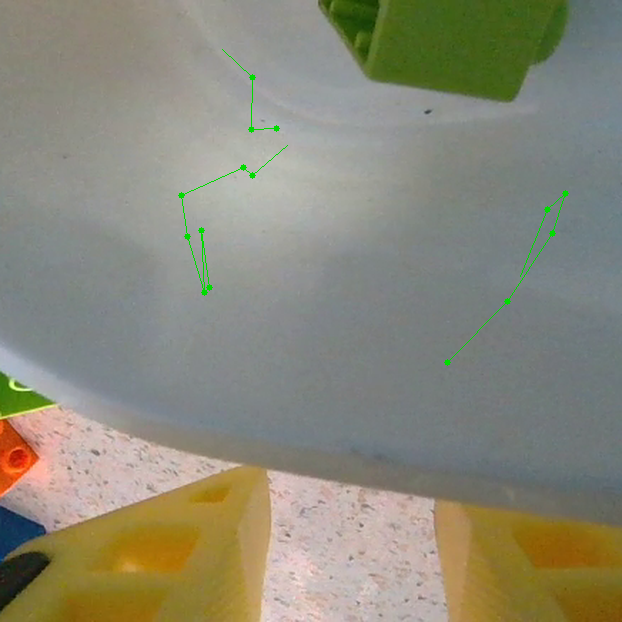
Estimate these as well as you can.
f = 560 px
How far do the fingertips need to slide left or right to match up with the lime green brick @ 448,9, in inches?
Right: 0.4 inches
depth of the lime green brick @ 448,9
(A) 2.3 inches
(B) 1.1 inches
(A) 2.3 inches
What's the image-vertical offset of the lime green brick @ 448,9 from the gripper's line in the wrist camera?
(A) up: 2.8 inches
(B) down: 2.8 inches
(A) up: 2.8 inches
